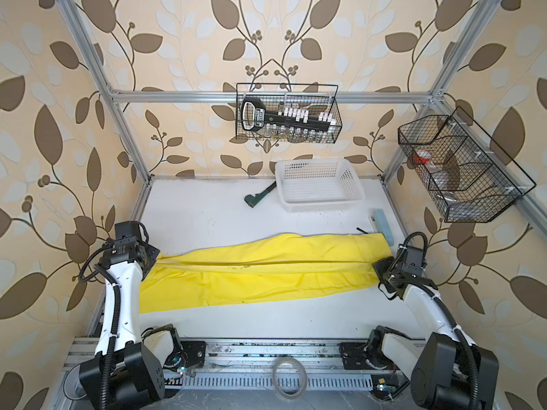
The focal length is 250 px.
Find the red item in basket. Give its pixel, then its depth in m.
(416, 158), 0.836 m
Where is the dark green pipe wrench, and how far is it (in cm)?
(251, 200), 113.1 cm
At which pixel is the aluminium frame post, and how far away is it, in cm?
(484, 9), 71.9 cm
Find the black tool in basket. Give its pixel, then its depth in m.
(255, 116), 0.866 m
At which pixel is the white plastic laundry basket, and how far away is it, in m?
(317, 185), 1.207 m
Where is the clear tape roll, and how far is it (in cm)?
(304, 376), 68.6 cm
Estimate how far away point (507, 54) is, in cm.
68.9
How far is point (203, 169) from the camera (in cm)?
123.1
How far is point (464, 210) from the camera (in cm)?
65.7
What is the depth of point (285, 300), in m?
0.869
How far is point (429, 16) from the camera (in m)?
0.760
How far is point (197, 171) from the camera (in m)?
1.233
